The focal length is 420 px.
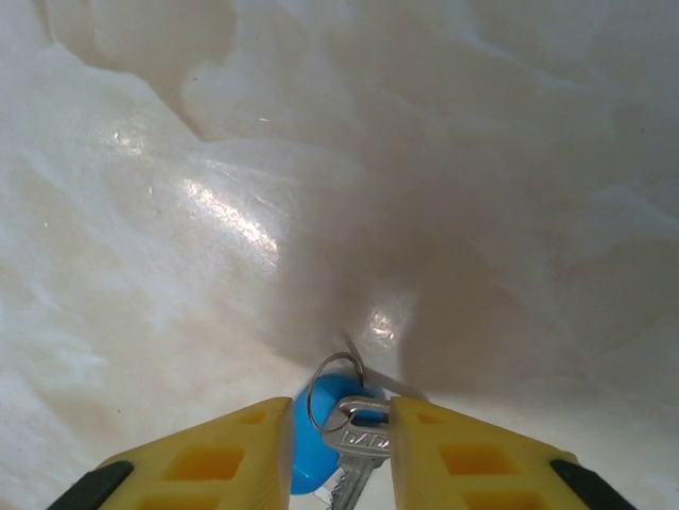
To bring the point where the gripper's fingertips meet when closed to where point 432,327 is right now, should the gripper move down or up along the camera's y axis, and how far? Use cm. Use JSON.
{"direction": "up", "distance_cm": 2.0}

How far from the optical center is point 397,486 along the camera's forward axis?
0.084 m

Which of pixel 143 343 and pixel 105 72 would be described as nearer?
pixel 105 72

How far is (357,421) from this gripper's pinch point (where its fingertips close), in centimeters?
1.2

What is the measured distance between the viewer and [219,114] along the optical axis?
0.263 feet

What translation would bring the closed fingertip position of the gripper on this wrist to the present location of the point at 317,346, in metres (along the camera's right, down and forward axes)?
(-0.006, -0.014, 0.007)

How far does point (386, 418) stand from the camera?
0.339 feet

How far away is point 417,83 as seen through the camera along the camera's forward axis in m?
0.072

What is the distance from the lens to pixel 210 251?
94mm

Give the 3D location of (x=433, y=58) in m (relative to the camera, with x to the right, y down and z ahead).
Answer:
(0.016, -0.034, 0.070)

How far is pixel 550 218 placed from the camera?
0.077 meters

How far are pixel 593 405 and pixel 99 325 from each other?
0.124 m

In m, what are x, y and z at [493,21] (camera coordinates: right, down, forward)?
(0.025, -0.038, 0.066)

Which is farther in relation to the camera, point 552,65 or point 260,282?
point 260,282

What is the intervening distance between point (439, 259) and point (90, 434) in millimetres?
124

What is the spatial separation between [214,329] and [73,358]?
4.8cm

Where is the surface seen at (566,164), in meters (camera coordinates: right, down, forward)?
(0.040, -0.017, 0.073)

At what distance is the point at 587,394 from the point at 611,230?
3.9 centimetres

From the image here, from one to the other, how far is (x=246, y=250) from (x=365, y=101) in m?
0.040

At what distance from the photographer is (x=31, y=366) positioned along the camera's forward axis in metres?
0.123

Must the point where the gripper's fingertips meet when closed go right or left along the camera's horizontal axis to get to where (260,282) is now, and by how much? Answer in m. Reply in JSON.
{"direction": "left", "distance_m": 0.019}

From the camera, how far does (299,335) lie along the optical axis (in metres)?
0.100

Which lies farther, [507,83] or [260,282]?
[260,282]

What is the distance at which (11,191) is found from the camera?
9.7cm

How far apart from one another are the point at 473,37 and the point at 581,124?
2.3 cm
